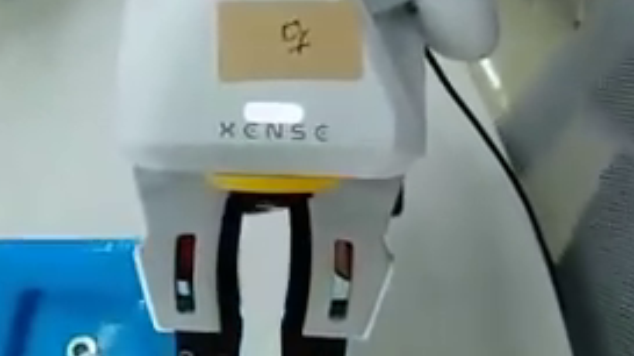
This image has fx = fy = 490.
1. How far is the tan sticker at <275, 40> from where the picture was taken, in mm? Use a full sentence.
The camera sees the tan sticker at <275, 40> at a depth of 83 mm.
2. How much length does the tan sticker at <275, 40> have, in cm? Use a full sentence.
From one end to the other, the tan sticker at <275, 40> is roughly 2.5 cm.
